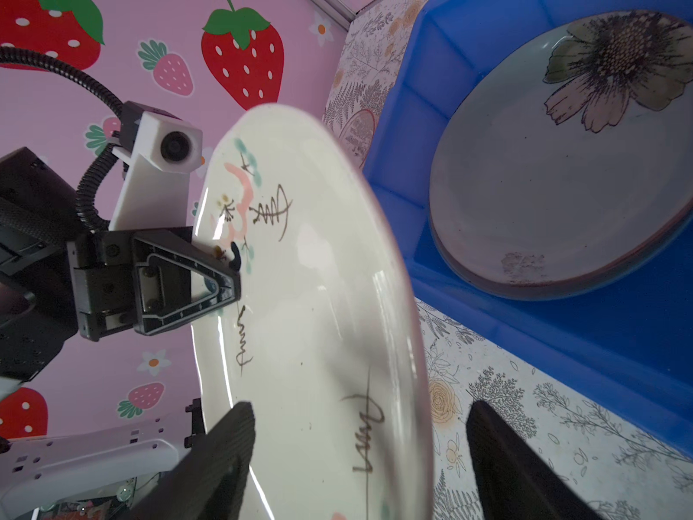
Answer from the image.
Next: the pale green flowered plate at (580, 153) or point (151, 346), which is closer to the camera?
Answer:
pale green flowered plate at (580, 153)
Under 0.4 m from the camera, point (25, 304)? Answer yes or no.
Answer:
Yes.
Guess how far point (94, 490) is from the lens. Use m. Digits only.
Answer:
0.375
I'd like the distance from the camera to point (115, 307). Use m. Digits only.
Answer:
0.200
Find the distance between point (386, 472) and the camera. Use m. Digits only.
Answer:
0.090
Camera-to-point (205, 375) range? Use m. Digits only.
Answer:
0.209
